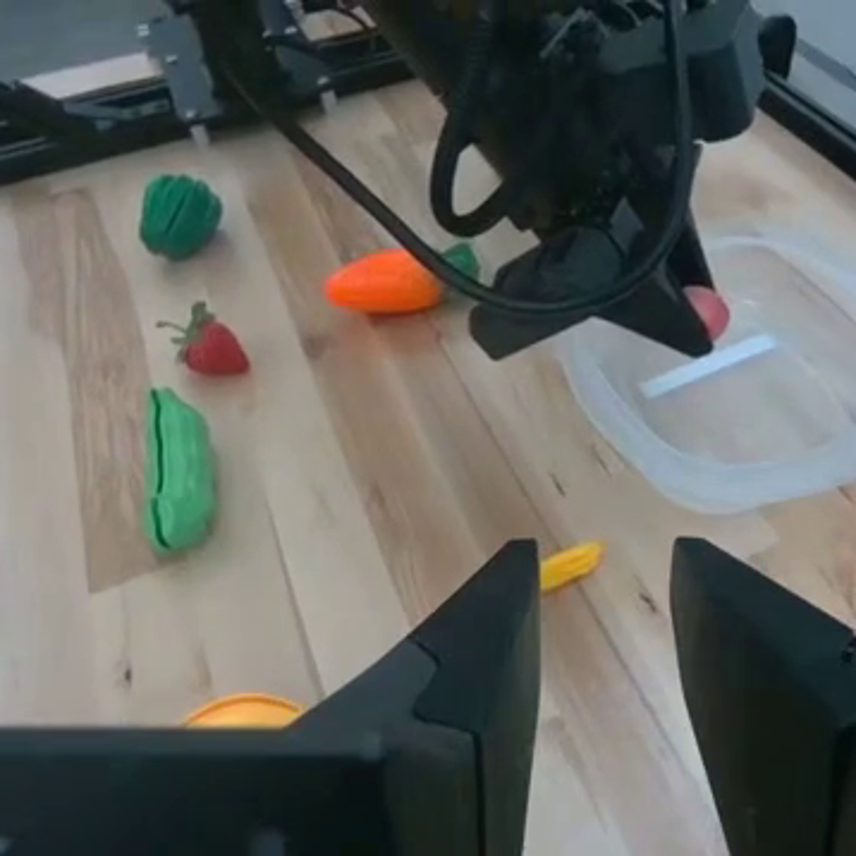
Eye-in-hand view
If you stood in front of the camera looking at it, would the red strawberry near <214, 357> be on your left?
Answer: No.
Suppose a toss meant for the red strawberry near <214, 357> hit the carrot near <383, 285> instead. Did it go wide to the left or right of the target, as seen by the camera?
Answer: Right.
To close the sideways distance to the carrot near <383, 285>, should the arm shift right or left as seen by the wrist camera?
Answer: Left.
